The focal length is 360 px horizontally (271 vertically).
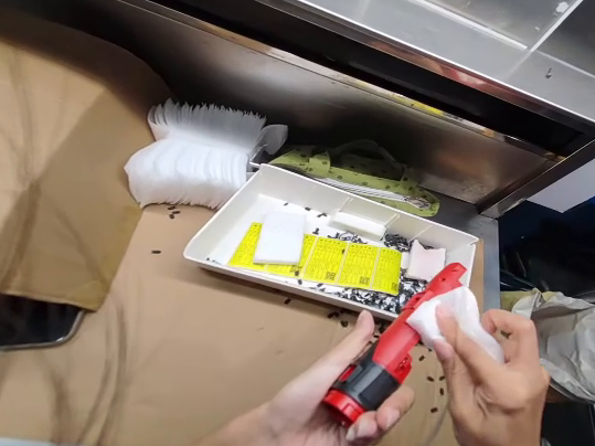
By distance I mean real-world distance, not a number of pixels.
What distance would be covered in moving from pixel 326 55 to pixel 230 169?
0.899 feet

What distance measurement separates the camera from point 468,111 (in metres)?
0.496

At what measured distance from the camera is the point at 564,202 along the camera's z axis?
62.9 cm

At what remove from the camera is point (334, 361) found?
10.88 inches

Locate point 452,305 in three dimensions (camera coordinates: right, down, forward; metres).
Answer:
(0.115, 0.084, 0.269)

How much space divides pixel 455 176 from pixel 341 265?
12.80 inches

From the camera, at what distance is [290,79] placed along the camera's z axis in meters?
0.548

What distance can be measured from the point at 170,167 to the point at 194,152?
4.6cm

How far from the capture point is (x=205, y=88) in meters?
0.627

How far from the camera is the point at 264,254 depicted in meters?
0.582

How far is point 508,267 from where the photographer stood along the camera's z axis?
139.1cm

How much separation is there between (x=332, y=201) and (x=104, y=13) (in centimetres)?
48.7

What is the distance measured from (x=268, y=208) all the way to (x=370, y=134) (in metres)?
0.251

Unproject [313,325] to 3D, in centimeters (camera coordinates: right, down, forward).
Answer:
(2.9, 18.3, 55.5)

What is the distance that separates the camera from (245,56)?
549mm

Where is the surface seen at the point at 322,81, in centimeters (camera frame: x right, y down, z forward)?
(3.1, -28.3, 53.1)

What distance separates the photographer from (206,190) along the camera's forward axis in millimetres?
564

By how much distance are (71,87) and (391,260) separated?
522 mm
